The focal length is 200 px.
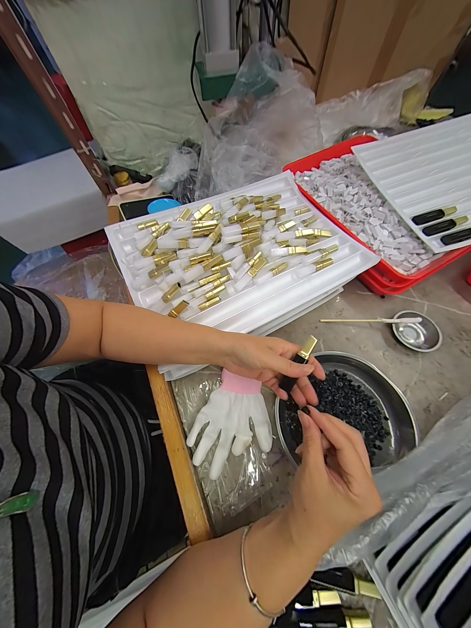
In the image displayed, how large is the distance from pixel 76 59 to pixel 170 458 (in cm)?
79.4

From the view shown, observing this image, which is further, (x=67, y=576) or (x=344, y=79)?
(x=344, y=79)

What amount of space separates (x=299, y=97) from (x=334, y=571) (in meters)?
0.821

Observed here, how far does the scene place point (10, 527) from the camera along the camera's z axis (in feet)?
0.472

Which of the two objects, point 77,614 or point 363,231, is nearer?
point 77,614

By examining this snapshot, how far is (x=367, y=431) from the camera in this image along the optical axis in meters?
0.318

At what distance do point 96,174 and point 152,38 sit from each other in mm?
304

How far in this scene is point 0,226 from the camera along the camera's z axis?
652 millimetres

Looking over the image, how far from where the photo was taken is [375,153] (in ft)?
1.514

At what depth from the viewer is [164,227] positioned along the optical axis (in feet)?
1.235

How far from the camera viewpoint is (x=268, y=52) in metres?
0.402

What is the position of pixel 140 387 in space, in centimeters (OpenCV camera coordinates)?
(-19.5, 15.2, 40.7)

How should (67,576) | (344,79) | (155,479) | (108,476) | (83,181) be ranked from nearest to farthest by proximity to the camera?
(67,576), (108,476), (155,479), (344,79), (83,181)

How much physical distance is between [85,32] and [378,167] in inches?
26.47

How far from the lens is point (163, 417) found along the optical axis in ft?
1.048

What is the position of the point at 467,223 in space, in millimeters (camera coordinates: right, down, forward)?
(446, -173, 380)

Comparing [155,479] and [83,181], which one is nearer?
[155,479]

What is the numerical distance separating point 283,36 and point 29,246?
3.325 ft

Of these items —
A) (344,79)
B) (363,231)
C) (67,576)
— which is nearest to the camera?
(67,576)

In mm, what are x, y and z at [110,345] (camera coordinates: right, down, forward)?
(-184, 47, 291)

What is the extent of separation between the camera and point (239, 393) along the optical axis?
1.107ft

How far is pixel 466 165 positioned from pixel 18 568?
89.5 centimetres

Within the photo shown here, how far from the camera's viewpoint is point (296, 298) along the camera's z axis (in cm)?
34.1
